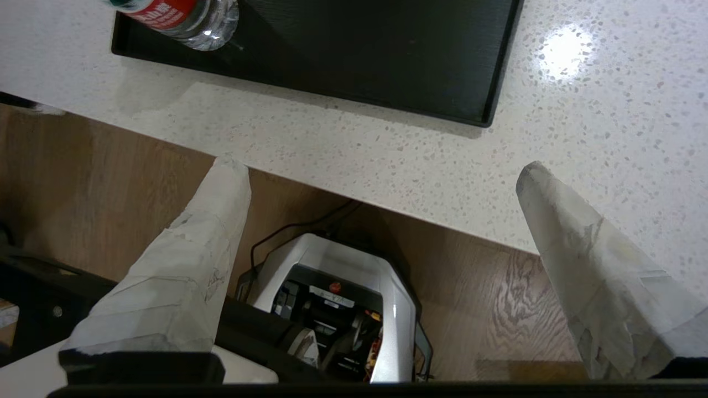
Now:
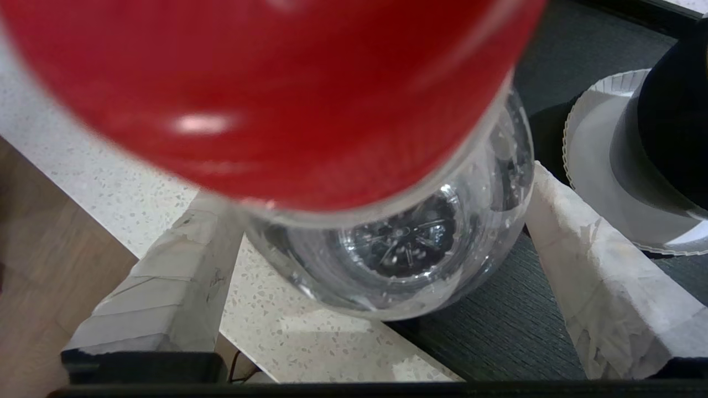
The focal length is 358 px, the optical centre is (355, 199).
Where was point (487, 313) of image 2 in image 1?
[268, 44]
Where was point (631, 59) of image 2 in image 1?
out of view
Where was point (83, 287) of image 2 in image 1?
[122, 253]
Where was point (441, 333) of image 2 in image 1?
[247, 67]
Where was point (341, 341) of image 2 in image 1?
[202, 102]
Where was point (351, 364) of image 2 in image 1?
[212, 112]
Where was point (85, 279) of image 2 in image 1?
[120, 247]
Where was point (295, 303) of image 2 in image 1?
[170, 93]
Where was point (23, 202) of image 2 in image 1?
[42, 206]
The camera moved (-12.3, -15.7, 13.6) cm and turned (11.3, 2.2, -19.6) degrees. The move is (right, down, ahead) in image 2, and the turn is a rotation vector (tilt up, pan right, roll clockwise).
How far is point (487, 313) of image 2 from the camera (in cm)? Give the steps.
Match in image 1: (268, 44)
Lens distortion: small
With the camera's turn undone = (268, 44) rotated by (-11.3, -2.2, 19.6) degrees = (302, 100)
Shift in y = 100 − 313 = -213 px
Pixels from centre = 100 − 199 = -99 px
Depth = (focal length × move down − pixels from centre × move ahead) ÷ shift = (358 × (-15.7) − (-99) × 13.6) ÷ (-213) = (-5620.6 − (-1346.4)) ÷ (-213) = -4274.2 ÷ (-213) = 20.1 cm
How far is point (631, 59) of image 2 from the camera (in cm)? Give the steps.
Match in image 1: out of view, so can't triangulate
Estimated depth ≈ 20.8 cm
